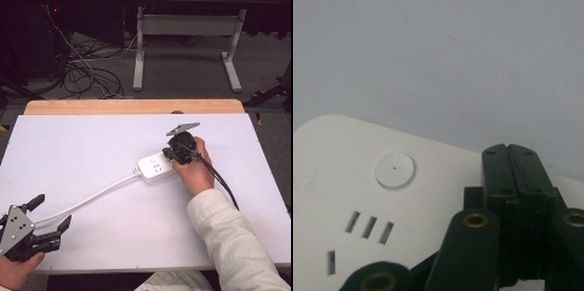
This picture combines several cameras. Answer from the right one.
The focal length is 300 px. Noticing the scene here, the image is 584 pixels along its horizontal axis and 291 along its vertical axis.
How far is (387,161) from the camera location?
0.115 m

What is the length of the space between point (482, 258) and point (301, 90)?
15.4 centimetres

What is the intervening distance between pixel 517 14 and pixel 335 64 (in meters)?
0.116

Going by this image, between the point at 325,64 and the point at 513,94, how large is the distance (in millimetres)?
109

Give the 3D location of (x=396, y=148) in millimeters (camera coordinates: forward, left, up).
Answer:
(119, 16, -1)

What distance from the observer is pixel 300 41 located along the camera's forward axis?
19.4cm

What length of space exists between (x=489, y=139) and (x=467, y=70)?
4.6 centimetres

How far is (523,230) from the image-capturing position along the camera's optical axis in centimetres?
6.8

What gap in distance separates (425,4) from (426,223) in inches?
6.00

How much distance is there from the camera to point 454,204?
4.18 inches

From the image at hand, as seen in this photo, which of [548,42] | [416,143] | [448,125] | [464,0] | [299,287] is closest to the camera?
[299,287]

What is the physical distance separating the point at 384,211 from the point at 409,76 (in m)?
0.091

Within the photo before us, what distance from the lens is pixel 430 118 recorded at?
0.527ft

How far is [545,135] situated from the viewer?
0.496 ft

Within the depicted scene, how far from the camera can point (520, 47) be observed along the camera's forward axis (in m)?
0.179

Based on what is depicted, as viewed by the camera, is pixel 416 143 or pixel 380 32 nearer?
pixel 416 143

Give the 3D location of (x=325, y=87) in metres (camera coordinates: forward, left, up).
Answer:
(0.176, 0.061, 0.032)

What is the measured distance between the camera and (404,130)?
0.159 metres

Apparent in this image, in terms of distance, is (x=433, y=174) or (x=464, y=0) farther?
(x=464, y=0)

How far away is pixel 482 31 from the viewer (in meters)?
0.187

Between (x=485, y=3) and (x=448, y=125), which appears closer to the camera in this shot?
(x=448, y=125)

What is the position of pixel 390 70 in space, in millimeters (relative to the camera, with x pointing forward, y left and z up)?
(178, 27, 42)

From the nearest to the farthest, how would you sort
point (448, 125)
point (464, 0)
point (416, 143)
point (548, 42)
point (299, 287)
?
point (299, 287)
point (416, 143)
point (448, 125)
point (548, 42)
point (464, 0)
